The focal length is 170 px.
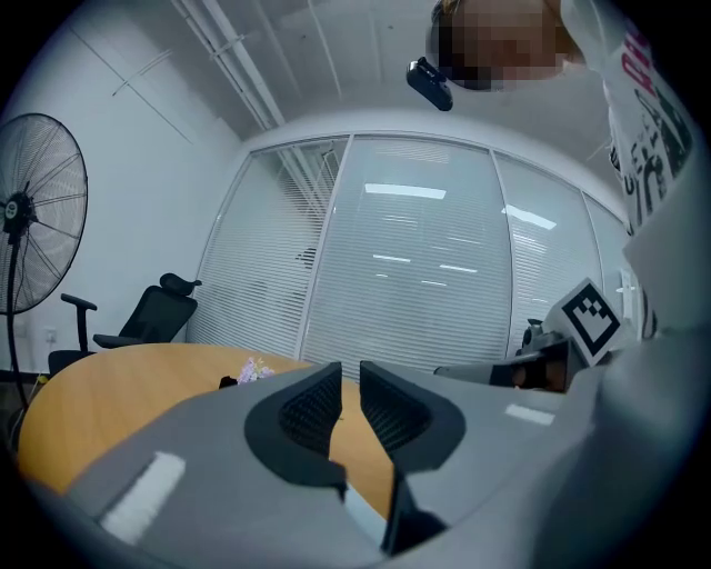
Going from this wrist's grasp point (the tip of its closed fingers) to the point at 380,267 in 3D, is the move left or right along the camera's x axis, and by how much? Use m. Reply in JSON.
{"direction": "right", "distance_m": 0.150}

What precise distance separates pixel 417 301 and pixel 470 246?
0.439m

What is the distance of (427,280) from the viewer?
80.7 centimetres

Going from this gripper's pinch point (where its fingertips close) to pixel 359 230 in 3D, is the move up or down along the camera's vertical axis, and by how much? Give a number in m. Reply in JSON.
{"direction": "up", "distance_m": 0.346}

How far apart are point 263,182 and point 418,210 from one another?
1.237 metres

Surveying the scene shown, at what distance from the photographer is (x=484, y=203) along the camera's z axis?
2.675ft

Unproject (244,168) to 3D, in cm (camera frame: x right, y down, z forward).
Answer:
(-105.8, -114.0, 132.6)

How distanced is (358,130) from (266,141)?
980 millimetres

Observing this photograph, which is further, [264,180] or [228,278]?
[264,180]

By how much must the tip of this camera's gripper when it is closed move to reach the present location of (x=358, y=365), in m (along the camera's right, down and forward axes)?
(0.031, 0.365, 0.677)

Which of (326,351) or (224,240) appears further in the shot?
(224,240)

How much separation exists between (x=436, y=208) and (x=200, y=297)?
1.826m

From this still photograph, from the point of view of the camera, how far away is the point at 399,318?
31.41 inches

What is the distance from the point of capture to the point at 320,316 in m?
0.880

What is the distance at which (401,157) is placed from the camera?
38.92 inches

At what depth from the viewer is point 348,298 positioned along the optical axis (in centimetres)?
86.9

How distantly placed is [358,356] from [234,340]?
0.819 meters

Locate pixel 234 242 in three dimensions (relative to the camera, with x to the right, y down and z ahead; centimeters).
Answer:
(-88.4, -29.8, 111.9)

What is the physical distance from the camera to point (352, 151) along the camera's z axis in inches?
42.42

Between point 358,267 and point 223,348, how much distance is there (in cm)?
80.7

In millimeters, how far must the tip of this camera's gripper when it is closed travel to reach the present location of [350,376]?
796

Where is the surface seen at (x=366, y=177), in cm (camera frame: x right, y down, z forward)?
(10.3, -69.3, 100.2)

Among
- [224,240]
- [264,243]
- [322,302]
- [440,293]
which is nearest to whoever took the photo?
[440,293]

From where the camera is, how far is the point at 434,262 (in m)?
0.816

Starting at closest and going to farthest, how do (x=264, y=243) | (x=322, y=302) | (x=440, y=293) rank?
(x=440, y=293) < (x=322, y=302) < (x=264, y=243)

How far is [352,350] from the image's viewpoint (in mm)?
810

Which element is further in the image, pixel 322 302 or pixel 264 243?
pixel 264 243
